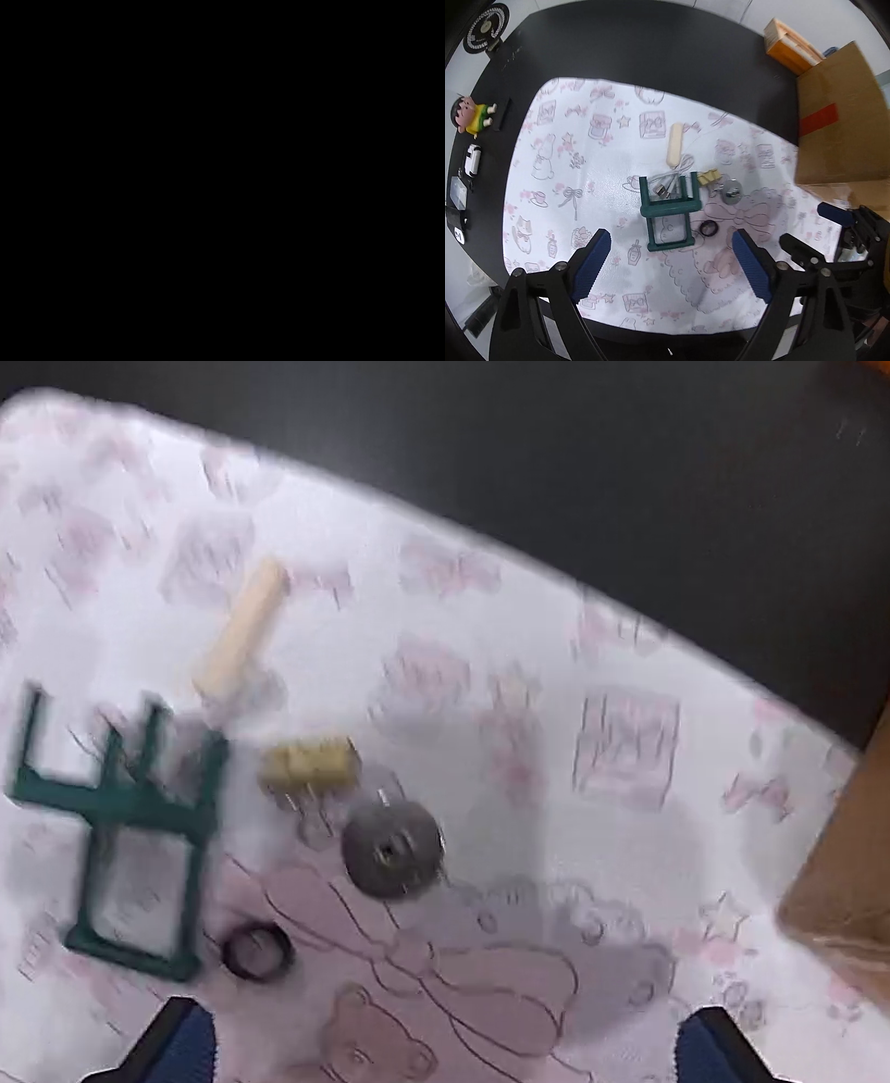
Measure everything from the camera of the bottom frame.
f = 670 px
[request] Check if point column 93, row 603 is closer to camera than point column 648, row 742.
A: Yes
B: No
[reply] B: No
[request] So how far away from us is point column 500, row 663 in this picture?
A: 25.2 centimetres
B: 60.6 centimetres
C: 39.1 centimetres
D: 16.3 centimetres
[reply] A: 25.2 centimetres
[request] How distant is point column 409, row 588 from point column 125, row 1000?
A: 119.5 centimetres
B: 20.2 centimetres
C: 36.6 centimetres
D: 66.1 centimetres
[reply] B: 20.2 centimetres
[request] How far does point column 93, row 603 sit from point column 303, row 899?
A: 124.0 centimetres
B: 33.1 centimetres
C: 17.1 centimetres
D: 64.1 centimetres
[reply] C: 17.1 centimetres
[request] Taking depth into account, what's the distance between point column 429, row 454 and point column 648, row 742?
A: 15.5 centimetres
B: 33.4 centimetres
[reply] A: 15.5 centimetres
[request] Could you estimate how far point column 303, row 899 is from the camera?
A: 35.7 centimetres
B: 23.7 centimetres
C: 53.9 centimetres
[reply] B: 23.7 centimetres
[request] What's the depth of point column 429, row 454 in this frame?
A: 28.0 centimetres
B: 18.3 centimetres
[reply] A: 28.0 centimetres
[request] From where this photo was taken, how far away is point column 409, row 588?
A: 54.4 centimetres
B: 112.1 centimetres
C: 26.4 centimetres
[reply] C: 26.4 centimetres
